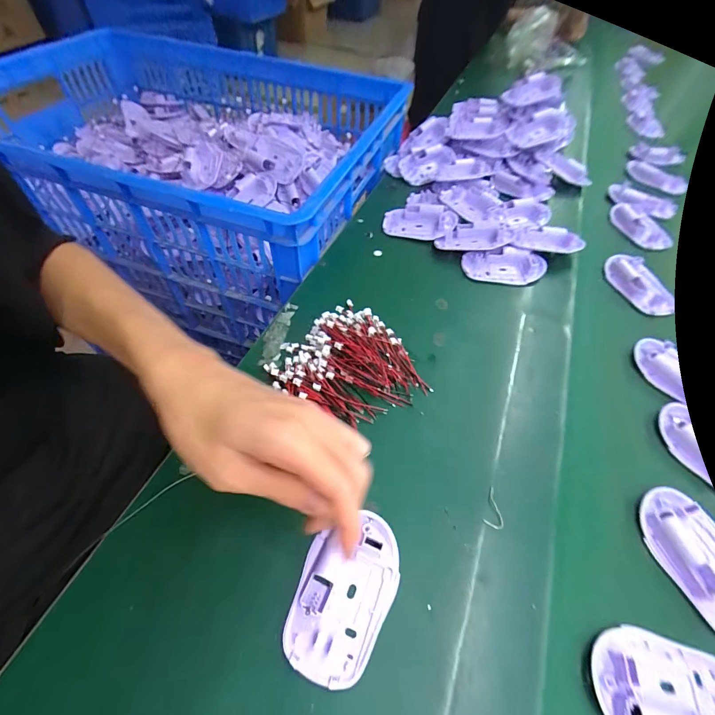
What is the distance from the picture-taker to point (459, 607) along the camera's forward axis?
9.24 inches

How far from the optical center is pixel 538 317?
38.3cm

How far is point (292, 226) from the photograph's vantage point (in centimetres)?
37.5

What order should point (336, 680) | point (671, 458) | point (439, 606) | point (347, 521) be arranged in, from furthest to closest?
point (671, 458) > point (439, 606) > point (336, 680) > point (347, 521)

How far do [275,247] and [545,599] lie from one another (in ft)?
1.331

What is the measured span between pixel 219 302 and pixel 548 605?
0.546 meters

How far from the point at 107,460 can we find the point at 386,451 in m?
0.260

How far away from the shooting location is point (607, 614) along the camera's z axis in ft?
0.779

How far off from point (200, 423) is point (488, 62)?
1021mm

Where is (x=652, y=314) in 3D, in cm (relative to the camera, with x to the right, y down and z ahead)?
(33.8, -5.0, 40.3)

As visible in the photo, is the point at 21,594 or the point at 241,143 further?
the point at 241,143

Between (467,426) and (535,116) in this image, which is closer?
(467,426)

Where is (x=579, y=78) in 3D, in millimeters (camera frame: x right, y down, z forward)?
(525, -660, 831)

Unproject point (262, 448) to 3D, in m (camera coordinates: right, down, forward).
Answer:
(-0.049, 0.047, 0.182)

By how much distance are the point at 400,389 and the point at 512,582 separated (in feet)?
0.548

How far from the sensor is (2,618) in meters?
0.269

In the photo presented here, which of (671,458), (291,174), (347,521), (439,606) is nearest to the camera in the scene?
(347,521)

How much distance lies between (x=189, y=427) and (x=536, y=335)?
1.113ft

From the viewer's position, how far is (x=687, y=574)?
249 mm

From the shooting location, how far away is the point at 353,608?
232mm

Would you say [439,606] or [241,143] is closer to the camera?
[439,606]

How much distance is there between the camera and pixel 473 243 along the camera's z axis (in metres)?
0.439

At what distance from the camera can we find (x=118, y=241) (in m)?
0.508
